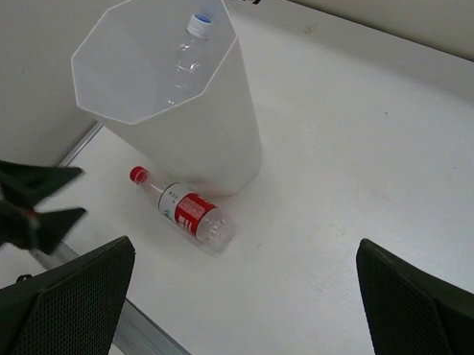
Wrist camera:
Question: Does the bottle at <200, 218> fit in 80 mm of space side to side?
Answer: yes

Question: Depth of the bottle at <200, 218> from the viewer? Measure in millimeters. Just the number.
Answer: 607

